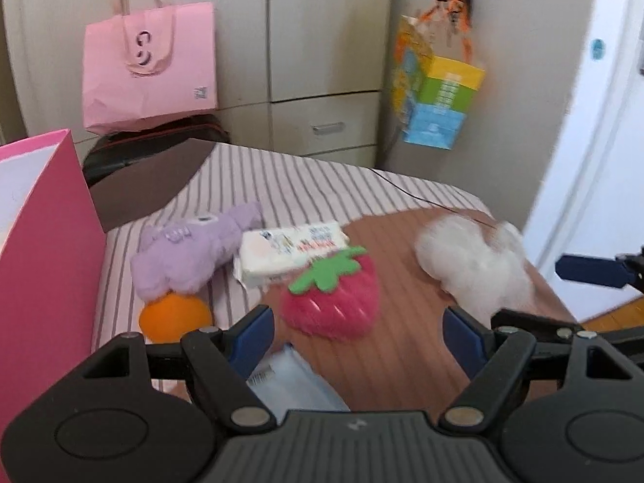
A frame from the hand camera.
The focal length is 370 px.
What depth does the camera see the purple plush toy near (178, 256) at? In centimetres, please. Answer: 19 cm
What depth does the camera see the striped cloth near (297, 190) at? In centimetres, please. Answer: 36 cm
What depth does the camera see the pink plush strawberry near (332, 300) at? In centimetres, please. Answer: 21 cm
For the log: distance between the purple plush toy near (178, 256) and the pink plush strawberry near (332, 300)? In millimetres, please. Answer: 95 mm
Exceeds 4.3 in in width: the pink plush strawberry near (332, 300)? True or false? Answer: false
